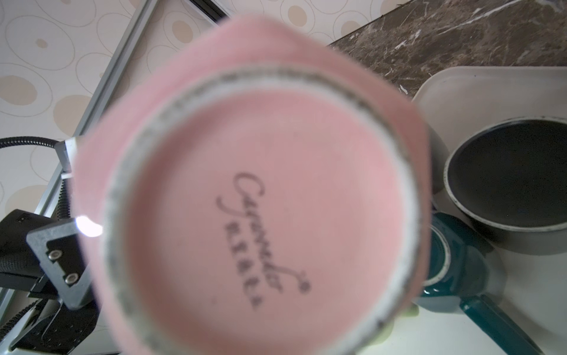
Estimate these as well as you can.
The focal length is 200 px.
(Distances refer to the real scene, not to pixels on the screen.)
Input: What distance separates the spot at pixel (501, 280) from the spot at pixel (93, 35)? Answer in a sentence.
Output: The distance is about 0.854 metres.
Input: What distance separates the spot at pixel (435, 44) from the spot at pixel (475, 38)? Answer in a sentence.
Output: The distance is about 0.053 metres.
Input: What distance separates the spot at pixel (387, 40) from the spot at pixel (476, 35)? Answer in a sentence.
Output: The distance is about 0.155 metres.
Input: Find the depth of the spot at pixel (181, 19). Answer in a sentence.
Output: I'd estimate 0.598 metres.
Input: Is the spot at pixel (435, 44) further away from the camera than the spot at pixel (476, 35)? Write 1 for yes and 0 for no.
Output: 1
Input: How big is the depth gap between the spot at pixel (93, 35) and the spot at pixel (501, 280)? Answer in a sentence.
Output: The spot at pixel (93, 35) is 0.304 metres farther back.
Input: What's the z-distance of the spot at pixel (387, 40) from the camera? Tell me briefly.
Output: Somewhere near 0.401 metres.
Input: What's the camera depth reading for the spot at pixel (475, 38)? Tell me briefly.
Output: 0.277 metres or so.
